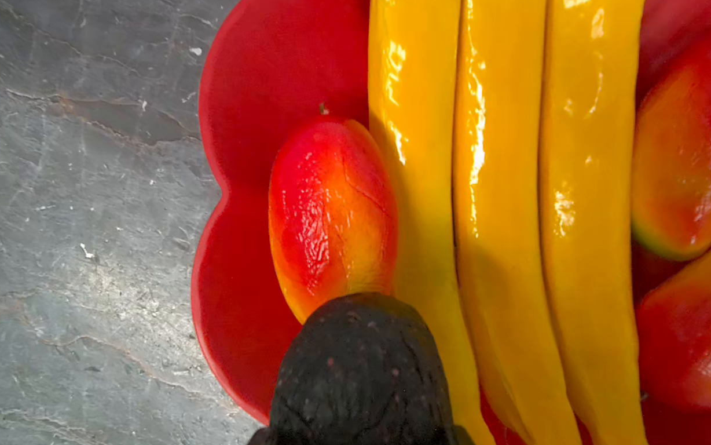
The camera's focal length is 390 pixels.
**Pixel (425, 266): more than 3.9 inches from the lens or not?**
Yes

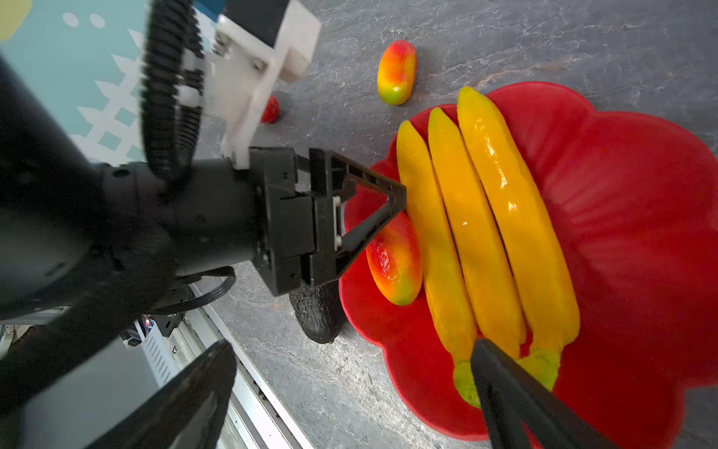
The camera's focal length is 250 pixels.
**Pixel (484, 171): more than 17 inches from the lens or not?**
No

